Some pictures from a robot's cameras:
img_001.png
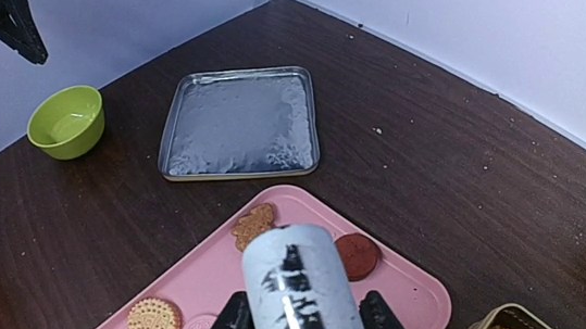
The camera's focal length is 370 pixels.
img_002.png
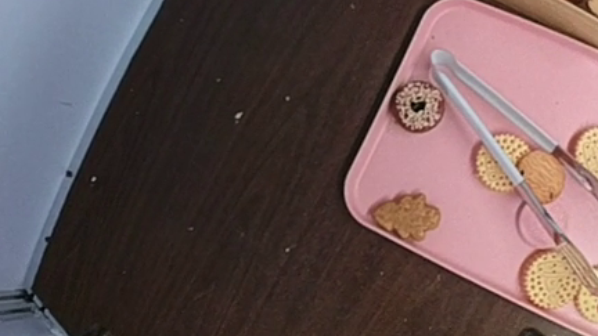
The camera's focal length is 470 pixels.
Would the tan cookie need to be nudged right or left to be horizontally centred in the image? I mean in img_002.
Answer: left
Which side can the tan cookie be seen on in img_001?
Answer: left
